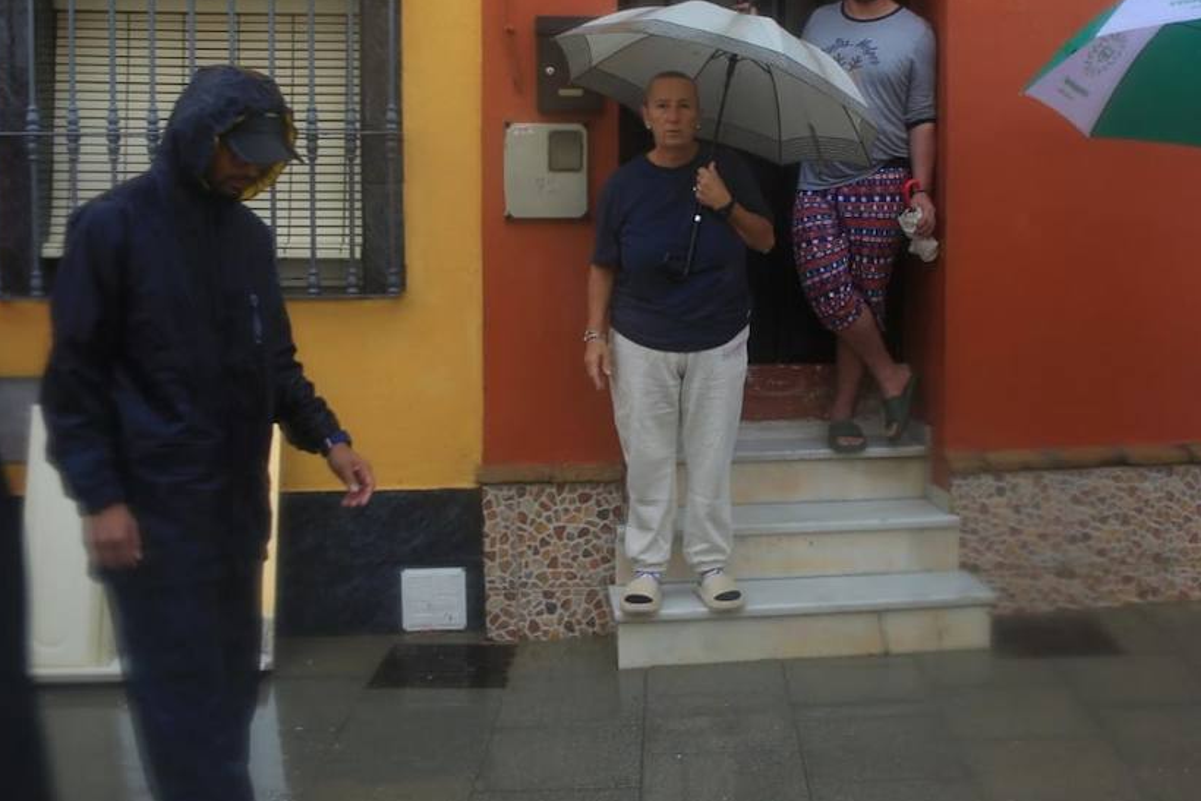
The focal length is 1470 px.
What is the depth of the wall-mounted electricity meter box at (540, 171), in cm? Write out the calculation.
Edge pixels: (544, 122), (544, 221)
Real size ≈ 34.7 cm
Apparent size = 221 - 122 = 99 px
Distance = focal length · real size / apparent size = 1470 · 34.7 / 99 = 515.2 cm
